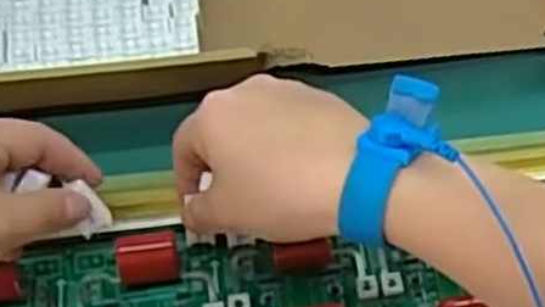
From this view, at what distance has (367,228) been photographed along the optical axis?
34.7 cm

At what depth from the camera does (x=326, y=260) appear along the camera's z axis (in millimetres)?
445

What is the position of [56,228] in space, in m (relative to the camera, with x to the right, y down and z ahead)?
(-0.092, 0.032, 0.400)

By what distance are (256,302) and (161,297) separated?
45mm

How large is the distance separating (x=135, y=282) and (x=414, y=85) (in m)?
0.172

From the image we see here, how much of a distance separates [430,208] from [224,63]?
0.169m

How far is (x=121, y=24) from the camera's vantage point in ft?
1.587

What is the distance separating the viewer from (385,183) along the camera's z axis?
0.344 meters

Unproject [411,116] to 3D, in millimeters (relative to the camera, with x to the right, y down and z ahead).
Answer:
(55, -15, 352)

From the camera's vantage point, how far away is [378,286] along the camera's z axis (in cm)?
43.4

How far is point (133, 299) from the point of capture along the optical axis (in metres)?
0.442

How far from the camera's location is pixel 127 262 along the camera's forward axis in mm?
433

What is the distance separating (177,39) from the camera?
48.3 centimetres

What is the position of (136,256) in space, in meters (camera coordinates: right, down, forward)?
(-0.063, 0.048, 0.433)

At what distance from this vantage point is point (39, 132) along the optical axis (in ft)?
1.326

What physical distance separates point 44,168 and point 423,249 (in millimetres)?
174
